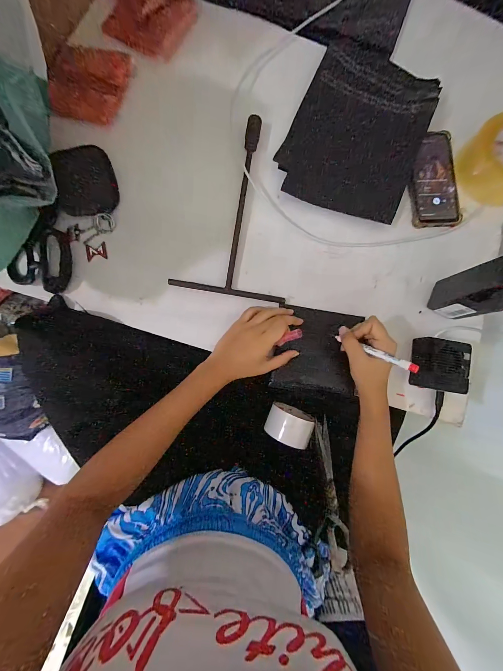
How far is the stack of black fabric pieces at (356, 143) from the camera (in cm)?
41.9
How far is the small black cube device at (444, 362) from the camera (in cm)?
39.0
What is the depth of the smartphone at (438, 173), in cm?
42.2
